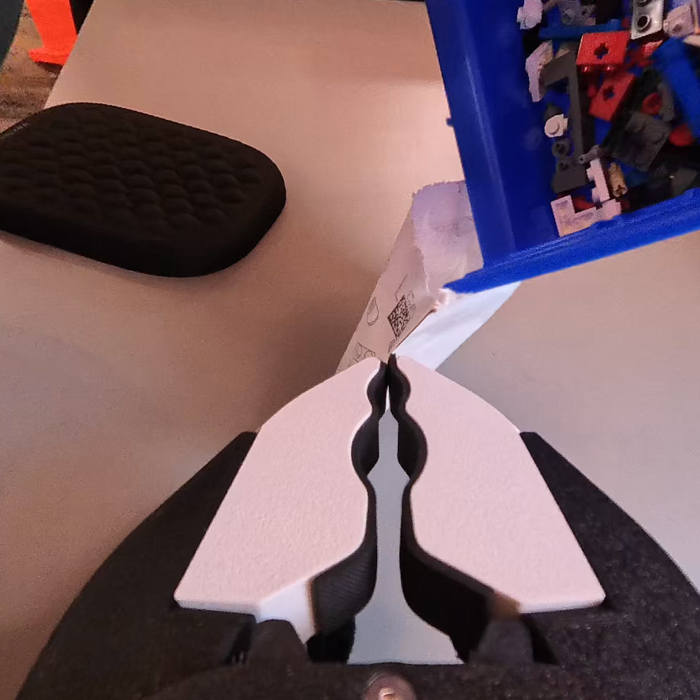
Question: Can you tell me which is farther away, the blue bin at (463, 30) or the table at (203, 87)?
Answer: table

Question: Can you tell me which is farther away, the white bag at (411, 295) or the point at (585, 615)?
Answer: white bag at (411, 295)

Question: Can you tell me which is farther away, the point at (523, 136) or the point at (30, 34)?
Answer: point at (30, 34)

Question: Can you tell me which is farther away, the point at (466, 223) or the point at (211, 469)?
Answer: point at (466, 223)

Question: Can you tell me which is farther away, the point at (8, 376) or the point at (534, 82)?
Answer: point at (8, 376)

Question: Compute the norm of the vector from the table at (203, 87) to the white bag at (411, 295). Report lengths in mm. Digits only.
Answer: 365

